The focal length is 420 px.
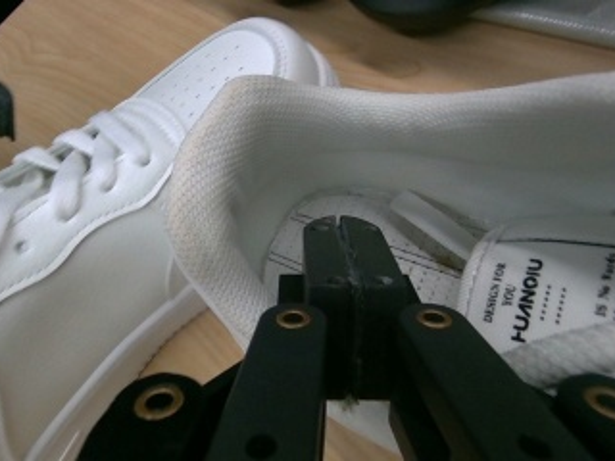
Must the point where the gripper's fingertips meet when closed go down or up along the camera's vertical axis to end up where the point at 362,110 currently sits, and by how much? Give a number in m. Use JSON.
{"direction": "up", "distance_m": 0.037}

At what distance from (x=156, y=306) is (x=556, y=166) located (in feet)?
0.48

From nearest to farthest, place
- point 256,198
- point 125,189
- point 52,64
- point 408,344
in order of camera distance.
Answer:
point 408,344 < point 256,198 < point 125,189 < point 52,64

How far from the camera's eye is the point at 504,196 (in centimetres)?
11.5

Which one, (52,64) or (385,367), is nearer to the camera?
(385,367)

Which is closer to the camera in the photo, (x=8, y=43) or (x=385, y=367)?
(x=385, y=367)

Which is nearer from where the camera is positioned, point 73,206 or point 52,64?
point 73,206

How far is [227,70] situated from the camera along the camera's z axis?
174 mm

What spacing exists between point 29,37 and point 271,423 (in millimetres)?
459

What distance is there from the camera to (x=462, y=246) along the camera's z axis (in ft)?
0.40

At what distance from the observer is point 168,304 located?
171mm

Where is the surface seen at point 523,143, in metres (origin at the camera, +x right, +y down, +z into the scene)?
(0.049, -0.020, 0.095)

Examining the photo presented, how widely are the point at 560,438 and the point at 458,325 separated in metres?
0.02

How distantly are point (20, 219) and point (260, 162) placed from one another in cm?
8.4

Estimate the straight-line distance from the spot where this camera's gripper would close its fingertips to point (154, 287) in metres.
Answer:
0.08

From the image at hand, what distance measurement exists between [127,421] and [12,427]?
12.9 cm

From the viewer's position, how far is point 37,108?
32.4 centimetres

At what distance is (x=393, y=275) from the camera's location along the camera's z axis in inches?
3.21

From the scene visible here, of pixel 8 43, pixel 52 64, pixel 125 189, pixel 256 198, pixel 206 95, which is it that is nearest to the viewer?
pixel 256 198

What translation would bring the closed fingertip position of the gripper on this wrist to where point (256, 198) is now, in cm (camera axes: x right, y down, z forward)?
(-2.3, -1.6, 0.8)

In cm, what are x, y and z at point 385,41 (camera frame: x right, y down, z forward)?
(4.3, -10.4, 23.0)

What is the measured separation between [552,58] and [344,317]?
0.18 metres

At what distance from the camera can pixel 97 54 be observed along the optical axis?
1.070 ft

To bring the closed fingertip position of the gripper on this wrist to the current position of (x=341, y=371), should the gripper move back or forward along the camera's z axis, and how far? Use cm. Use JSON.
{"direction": "back", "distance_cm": 3.0}

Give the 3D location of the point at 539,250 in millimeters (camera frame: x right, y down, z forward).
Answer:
(56, 5, 101)

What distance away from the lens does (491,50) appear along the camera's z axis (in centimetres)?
20.4

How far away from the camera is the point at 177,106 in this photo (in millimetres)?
166
